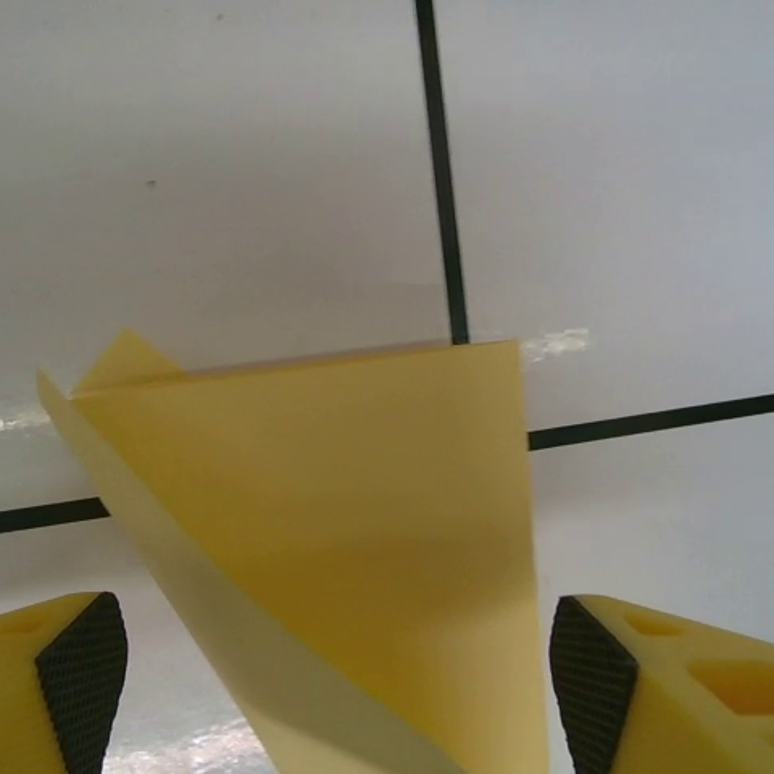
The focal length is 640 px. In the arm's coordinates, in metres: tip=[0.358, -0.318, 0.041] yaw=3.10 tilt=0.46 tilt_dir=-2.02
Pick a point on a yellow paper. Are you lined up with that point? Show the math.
Yellow paper: at (326, 515)
Where the gripper would land: (313, 571)
Error right in the picture ≈ 0.003 m
Error up in the picture ≈ 0.011 m
Picture right, in the arm's axes = (cos(yaw), sin(yaw)) = (cos(3.10), sin(3.10)) = (-0.999, 0.042)
Picture up, in the arm's axes = (-sin(yaw), cos(yaw)) = (-0.042, -0.999)
Move = error right × picture right + error up × picture up = 0.003 × (-0.999, 0.042) + 0.011 × (-0.042, -0.999) = (-0.003, -0.011) m
New position = tip + move = (0.358, -0.318) + (-0.003, -0.011) = (0.355, -0.329) m
Distance to move = √((-0.003)² + (-0.011)²) = 0.011 m
Lined up (within 0.02 m)? 0.011 < 0.02, so yes
